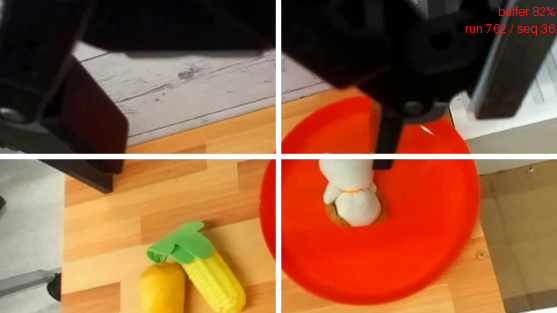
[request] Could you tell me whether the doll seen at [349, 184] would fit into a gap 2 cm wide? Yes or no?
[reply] No.
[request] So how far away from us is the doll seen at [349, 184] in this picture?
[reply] ~35.4 cm.
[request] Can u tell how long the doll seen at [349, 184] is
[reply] ~5.9 cm.
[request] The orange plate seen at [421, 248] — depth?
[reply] ~37.1 cm.
